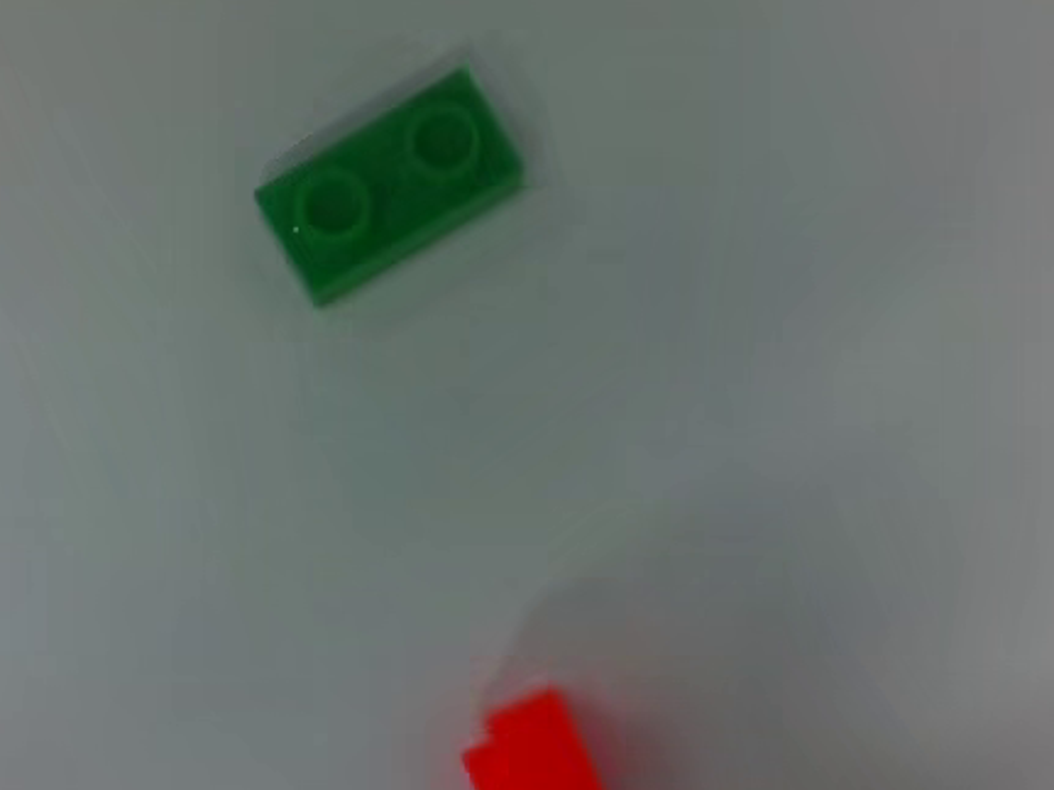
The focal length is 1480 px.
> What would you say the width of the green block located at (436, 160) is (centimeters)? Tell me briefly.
The estimated width of the green block located at (436, 160) is 1.8 centimeters.
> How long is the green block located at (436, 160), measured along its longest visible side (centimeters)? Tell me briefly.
From one end to the other, the green block located at (436, 160) is roughly 3.4 centimeters.
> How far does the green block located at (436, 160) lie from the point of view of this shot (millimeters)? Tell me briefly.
The distance from the camera to the green block located at (436, 160) is 199 millimeters.
